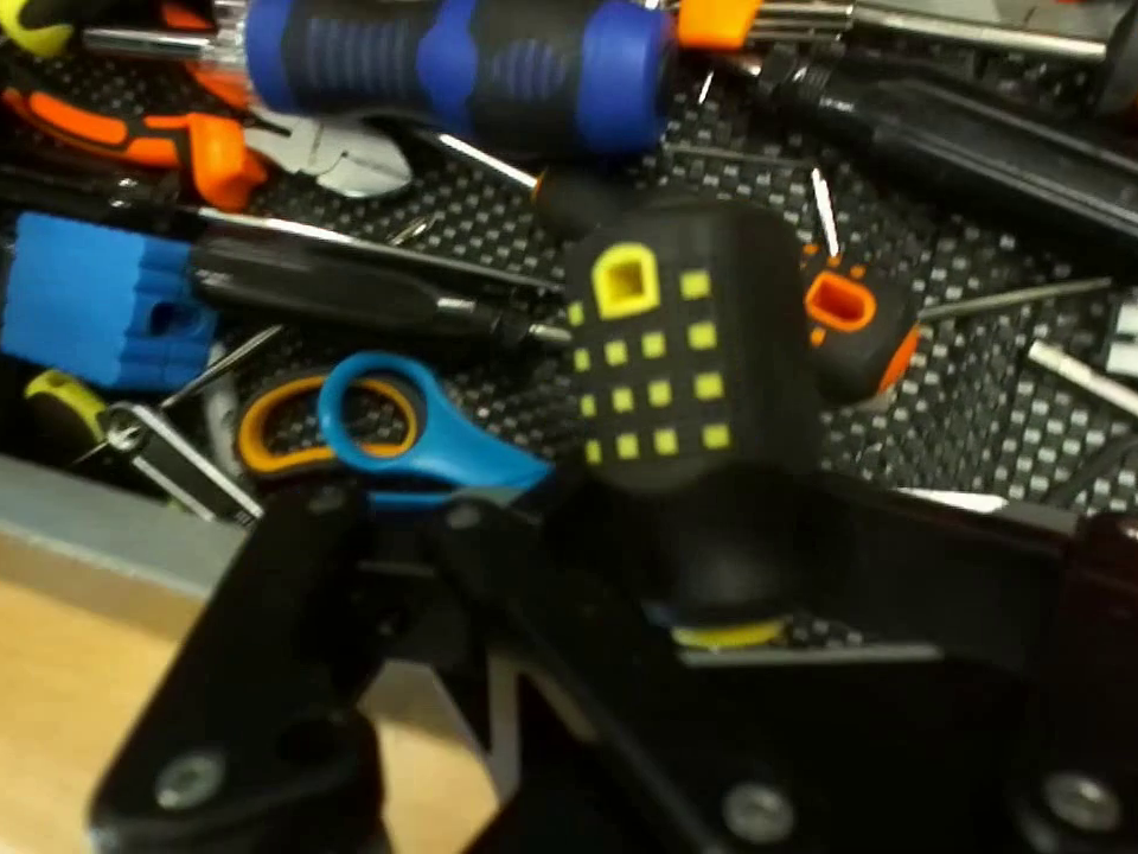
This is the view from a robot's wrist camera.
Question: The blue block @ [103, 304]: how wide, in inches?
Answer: 2 in.

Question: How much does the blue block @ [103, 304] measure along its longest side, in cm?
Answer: 7 cm.

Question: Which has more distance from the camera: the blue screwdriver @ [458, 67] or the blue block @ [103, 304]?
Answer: The blue block.

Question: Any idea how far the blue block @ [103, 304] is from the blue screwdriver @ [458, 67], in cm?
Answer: 14 cm.

